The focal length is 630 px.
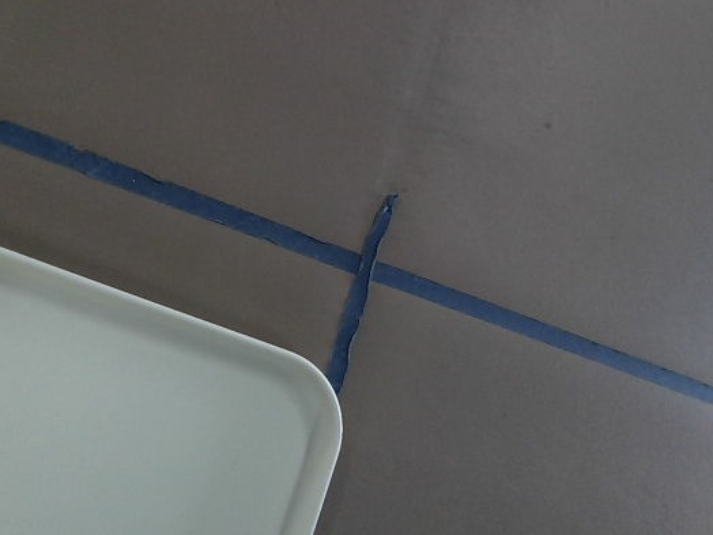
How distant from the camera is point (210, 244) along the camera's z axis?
27.4cm

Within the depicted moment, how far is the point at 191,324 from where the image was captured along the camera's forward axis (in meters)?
0.259

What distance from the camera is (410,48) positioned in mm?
321

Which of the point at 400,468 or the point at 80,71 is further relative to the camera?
the point at 400,468

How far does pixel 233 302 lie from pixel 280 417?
5.3cm

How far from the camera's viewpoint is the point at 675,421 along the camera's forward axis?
35.2cm

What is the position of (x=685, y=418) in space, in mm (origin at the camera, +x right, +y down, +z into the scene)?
(185, 85, 354)

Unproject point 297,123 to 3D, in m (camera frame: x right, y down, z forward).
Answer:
(-0.027, -0.067, 0.295)

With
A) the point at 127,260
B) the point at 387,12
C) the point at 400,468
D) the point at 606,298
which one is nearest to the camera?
the point at 127,260

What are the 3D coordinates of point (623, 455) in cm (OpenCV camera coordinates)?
(14.3, 10.0, 33.7)

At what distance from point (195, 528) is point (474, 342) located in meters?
0.153

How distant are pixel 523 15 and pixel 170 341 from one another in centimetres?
25.4

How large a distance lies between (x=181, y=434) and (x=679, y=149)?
32.2 cm

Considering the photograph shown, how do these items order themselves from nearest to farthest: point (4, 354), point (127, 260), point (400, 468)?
point (4, 354)
point (127, 260)
point (400, 468)

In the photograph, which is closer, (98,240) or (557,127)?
(98,240)

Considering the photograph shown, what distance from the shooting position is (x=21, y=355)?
0.241 metres

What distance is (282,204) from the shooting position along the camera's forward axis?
28.7 cm

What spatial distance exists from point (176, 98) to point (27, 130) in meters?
0.061

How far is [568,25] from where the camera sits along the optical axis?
35.9 centimetres

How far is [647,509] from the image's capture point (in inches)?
13.29

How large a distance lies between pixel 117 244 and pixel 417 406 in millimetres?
152

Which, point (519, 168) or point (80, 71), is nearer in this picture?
point (80, 71)

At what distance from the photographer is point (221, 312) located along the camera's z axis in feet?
0.892
